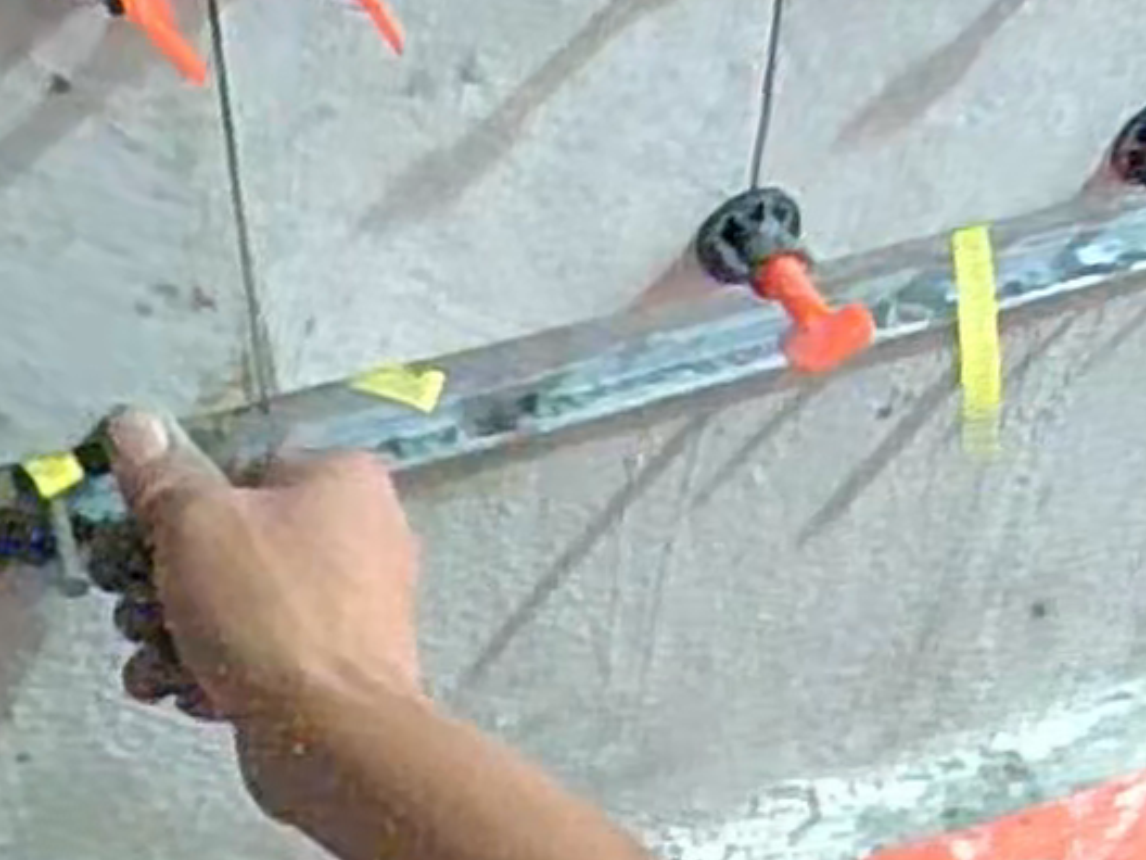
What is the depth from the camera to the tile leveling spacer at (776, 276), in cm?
50.2
